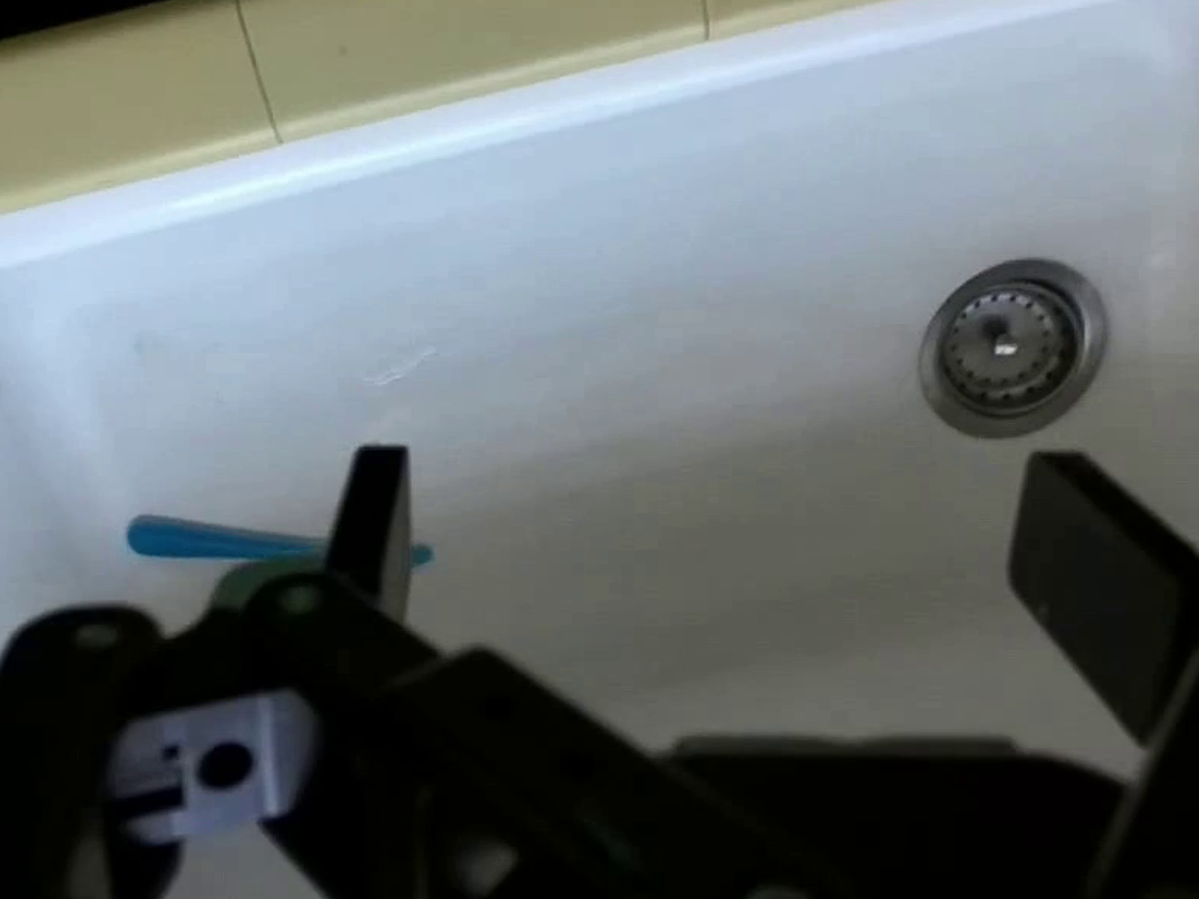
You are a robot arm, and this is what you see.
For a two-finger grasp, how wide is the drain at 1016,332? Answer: 0.111 m
